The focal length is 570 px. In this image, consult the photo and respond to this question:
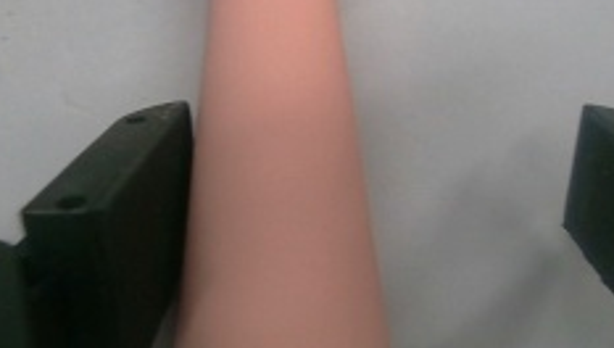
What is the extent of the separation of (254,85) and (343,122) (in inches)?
0.60

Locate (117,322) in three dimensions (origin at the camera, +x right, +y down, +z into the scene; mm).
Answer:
(-25, 19, 76)

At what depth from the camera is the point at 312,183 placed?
0.085 metres

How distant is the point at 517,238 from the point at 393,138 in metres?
0.033

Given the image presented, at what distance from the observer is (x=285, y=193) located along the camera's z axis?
0.084 metres

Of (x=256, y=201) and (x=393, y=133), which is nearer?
(x=256, y=201)

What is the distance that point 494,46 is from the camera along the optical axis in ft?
0.400

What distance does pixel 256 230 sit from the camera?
0.272 ft

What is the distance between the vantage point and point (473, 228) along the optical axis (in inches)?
4.47

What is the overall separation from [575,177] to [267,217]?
0.056m

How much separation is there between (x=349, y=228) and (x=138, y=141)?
0.112 ft

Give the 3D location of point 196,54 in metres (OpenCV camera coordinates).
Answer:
(-0.022, -0.024, 0.116)

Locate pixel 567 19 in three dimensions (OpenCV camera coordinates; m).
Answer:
(0.060, -0.035, 0.126)

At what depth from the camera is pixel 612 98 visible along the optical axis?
0.393ft

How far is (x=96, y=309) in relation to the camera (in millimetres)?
76

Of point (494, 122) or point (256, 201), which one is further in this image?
point (494, 122)

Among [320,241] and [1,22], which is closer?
[320,241]

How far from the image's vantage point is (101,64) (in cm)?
11.4

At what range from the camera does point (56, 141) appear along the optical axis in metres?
0.108

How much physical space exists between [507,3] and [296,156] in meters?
0.072
